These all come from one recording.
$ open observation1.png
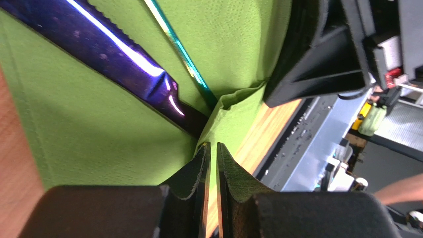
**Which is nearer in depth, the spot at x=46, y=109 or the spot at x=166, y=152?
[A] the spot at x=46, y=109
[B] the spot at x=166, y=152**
A

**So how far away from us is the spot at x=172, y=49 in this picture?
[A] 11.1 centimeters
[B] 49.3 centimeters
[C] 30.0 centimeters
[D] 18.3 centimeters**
A

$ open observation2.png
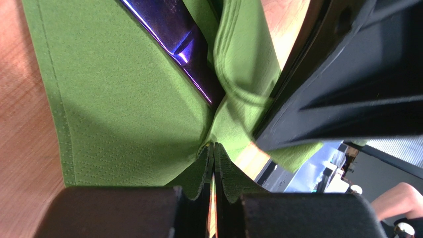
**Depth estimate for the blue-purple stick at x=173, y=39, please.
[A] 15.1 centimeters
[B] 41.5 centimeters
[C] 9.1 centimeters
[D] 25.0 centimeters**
C

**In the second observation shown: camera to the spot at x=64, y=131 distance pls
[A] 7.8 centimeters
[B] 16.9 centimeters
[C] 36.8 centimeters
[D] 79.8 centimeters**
A

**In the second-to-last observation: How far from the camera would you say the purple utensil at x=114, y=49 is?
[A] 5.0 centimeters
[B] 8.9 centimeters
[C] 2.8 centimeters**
B

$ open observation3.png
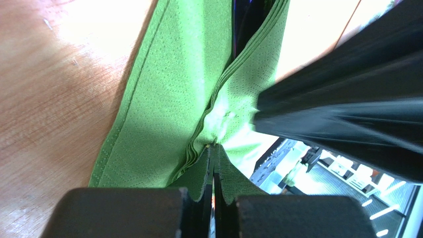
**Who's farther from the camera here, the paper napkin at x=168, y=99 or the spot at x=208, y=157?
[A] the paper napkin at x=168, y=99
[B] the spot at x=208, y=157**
B

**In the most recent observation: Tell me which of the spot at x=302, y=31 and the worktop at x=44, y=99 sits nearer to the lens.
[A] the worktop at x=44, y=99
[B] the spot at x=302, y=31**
A

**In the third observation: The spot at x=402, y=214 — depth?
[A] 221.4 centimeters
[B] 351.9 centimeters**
B

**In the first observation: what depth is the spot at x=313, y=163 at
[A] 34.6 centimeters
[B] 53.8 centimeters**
B

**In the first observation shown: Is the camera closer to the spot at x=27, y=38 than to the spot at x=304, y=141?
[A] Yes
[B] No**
A

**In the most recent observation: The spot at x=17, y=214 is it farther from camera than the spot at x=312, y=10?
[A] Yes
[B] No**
B

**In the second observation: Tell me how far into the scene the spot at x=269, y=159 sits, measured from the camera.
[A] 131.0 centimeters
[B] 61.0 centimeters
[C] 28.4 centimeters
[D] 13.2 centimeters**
C

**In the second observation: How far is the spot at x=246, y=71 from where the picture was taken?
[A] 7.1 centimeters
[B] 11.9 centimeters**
B

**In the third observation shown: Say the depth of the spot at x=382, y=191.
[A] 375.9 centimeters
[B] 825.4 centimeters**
A

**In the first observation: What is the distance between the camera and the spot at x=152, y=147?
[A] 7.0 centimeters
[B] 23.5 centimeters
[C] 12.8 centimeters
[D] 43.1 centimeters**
C

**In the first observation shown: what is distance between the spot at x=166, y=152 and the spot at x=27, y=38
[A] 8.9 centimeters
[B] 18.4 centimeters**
A

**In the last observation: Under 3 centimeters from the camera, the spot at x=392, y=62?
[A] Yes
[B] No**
B

